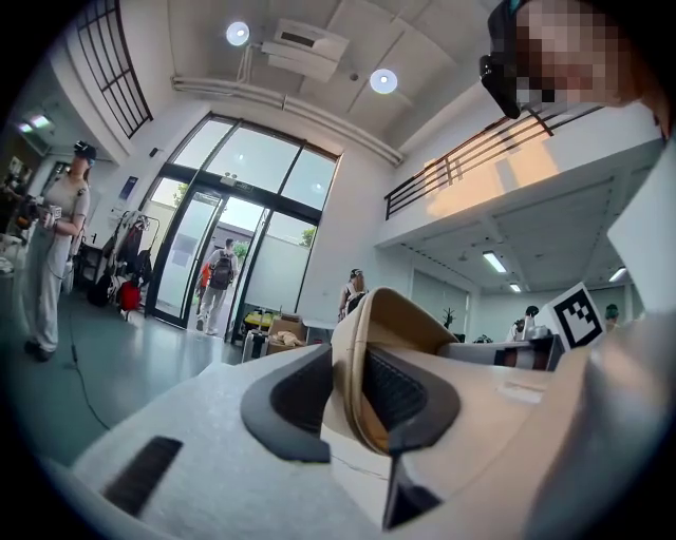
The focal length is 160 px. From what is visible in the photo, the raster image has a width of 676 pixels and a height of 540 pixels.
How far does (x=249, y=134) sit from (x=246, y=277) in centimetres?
313.4

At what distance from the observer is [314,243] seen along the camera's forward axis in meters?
2.738

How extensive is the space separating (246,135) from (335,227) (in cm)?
289.6

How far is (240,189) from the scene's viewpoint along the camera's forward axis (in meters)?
2.384

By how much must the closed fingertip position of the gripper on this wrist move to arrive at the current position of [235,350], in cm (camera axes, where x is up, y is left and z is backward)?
(-111.8, 151.9, -174.9)

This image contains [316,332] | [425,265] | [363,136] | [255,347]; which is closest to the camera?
[255,347]

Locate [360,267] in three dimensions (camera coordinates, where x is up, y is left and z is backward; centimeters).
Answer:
(1.2, -34.4, -293.9)

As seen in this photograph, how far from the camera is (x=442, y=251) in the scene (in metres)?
3.213

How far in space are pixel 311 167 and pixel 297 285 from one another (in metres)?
2.530

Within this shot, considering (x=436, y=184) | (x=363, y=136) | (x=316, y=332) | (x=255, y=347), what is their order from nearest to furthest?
(x=255, y=347)
(x=316, y=332)
(x=436, y=184)
(x=363, y=136)

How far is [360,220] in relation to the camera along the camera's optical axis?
10.165 ft

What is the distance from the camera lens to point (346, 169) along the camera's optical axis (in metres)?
3.178

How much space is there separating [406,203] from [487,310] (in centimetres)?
476.9

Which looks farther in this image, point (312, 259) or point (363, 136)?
point (363, 136)

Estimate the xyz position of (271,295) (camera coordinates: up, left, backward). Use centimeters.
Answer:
(-45.8, 115.0, -247.3)

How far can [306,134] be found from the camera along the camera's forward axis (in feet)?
9.623

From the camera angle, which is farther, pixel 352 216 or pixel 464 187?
pixel 352 216

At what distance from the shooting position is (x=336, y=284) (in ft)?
8.909

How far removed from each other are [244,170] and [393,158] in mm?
3366

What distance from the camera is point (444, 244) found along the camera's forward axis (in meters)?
2.864

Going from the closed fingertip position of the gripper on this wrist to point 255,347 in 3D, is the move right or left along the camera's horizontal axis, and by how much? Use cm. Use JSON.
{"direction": "left", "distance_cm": 88.9}

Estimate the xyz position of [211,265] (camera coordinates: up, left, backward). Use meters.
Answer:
(0.044, 2.073, -2.129)

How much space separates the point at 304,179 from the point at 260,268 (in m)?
1.993

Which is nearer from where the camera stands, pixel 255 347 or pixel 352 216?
pixel 255 347

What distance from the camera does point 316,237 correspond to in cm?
274.3

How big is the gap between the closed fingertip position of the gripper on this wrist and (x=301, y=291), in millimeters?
2545

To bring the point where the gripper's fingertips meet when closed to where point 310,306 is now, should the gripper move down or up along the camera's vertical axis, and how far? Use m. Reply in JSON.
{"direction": "down", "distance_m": 0.571}
